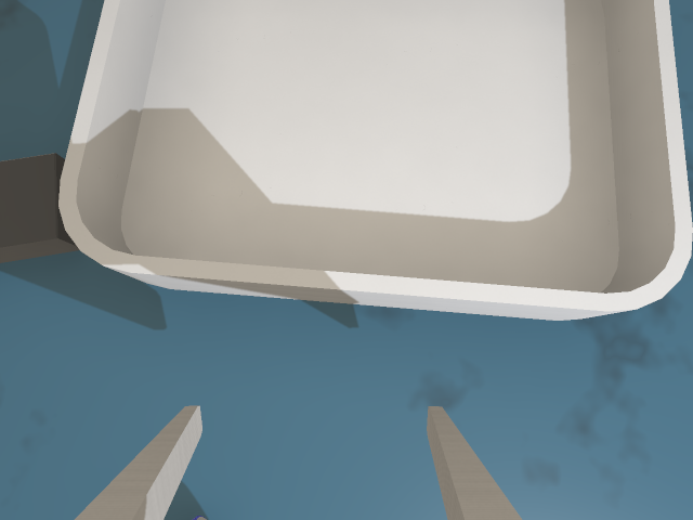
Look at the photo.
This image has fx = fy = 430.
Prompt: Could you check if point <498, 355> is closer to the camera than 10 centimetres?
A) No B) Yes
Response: A) No

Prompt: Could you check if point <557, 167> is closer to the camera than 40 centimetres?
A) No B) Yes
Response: B) Yes

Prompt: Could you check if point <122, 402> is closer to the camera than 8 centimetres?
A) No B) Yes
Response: A) No

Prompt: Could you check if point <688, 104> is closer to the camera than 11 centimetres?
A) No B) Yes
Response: A) No

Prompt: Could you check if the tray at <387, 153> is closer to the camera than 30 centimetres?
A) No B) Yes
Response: B) Yes

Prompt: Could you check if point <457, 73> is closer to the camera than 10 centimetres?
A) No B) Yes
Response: A) No

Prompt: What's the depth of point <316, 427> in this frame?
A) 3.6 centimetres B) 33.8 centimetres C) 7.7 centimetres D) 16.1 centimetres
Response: D) 16.1 centimetres

